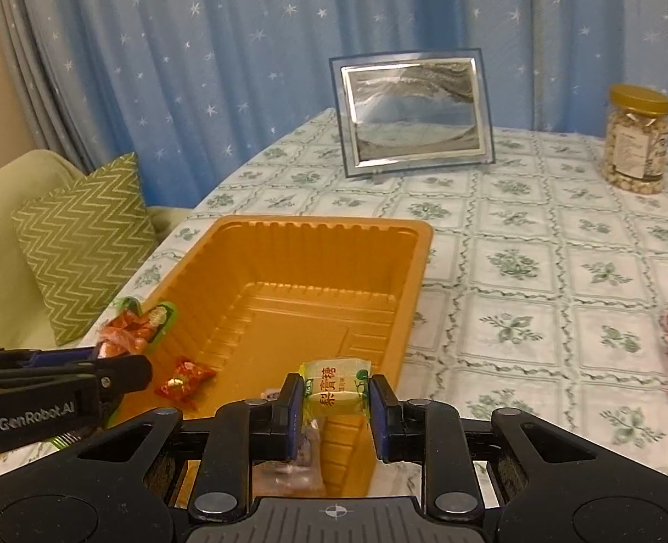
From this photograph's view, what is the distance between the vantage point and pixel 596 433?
22.4 cm

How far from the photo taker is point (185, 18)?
784mm

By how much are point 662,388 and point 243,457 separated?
322 millimetres

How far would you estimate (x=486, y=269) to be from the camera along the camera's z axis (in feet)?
1.25

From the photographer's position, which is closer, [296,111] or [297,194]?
[297,194]

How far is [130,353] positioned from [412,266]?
0.665 feet

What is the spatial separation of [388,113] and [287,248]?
275mm

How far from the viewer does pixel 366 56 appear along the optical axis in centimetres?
51.5

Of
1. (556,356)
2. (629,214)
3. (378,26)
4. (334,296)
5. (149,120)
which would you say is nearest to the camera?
(556,356)

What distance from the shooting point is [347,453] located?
0.829ft

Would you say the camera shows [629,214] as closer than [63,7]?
Yes

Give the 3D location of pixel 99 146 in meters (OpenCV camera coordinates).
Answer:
(-0.740, -0.401, 1.103)

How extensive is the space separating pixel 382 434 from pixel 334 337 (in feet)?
0.82

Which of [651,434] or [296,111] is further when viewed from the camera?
[296,111]

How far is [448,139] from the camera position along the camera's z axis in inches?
21.55

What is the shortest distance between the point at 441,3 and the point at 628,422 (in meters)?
0.79

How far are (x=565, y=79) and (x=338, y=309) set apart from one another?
667mm

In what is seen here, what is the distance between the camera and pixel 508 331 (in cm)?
31.7

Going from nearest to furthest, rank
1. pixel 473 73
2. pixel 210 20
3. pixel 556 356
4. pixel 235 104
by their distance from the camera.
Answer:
pixel 556 356 < pixel 473 73 < pixel 210 20 < pixel 235 104

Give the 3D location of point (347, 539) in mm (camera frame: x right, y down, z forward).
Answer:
(2, 37, 49)

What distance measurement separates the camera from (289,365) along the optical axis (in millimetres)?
326

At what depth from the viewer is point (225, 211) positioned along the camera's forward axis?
55.8cm

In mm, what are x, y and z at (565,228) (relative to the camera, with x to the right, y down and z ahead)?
(263, -51, 413)
